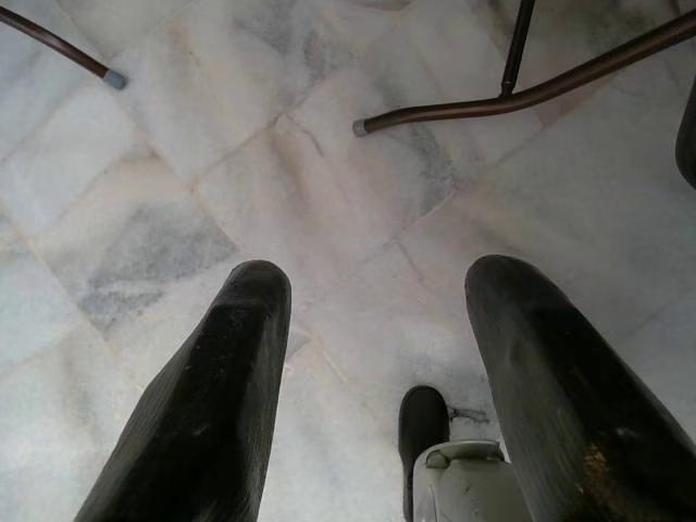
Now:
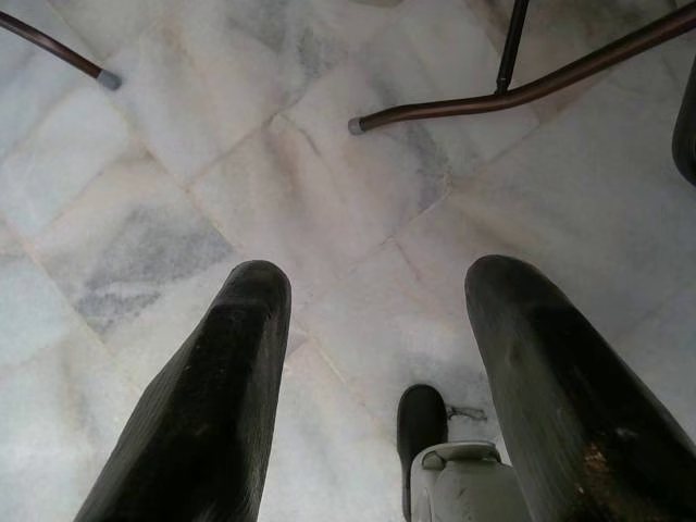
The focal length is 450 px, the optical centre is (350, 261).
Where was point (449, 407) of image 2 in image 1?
[451, 409]
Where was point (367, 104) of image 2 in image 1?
[371, 106]
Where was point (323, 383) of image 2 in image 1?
[325, 383]
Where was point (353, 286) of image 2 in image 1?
[356, 287]
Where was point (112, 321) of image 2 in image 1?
[115, 319]
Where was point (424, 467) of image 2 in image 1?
[428, 465]
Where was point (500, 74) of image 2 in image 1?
[505, 77]
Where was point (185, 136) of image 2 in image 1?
[190, 136]
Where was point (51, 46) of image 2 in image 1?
[59, 45]
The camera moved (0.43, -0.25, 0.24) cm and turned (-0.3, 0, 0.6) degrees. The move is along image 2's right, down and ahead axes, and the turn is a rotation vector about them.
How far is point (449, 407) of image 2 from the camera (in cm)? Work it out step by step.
Same point in image 1: (451, 409)
Lens distortion: small
Corrected for the turn = (451, 409) rotated by (0.3, 0, -0.6) degrees = (452, 405)
Parallax in x = 452 − 449 = 3 px, too small to triangulate
Depth by eye ≈ 62.5 cm
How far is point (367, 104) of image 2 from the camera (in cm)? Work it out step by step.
Same point in image 1: (371, 106)
Lens distortion: small
Corrected for the turn = (371, 106) rotated by (0.3, 0, -0.6) degrees = (369, 103)
Parallax in x = 369 − 367 = 2 px, too small to triangulate
Depth by eye ≈ 69.6 cm
